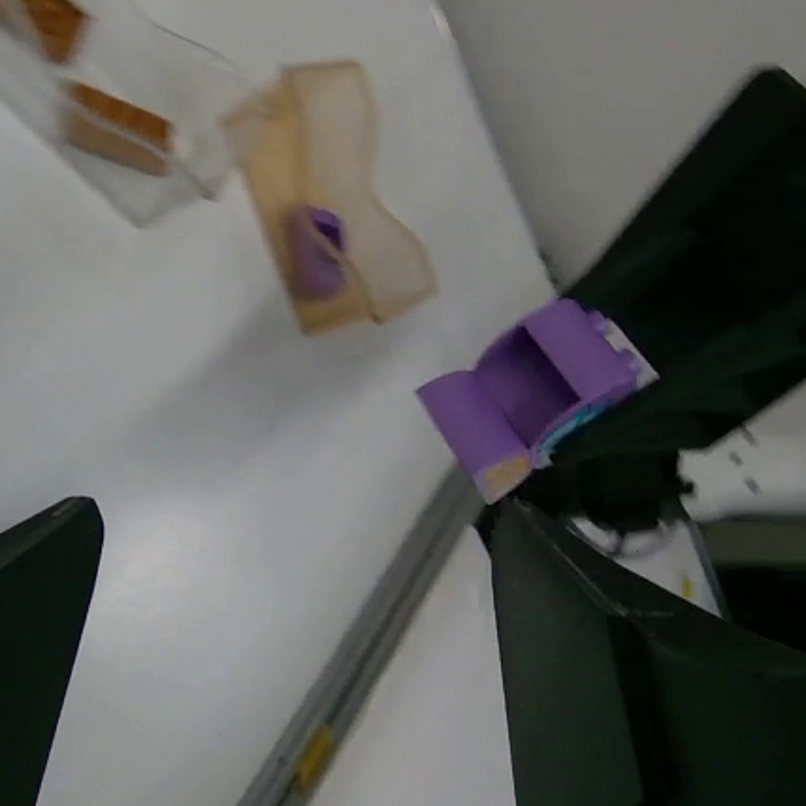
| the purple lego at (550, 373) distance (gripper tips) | 4.5 inches |
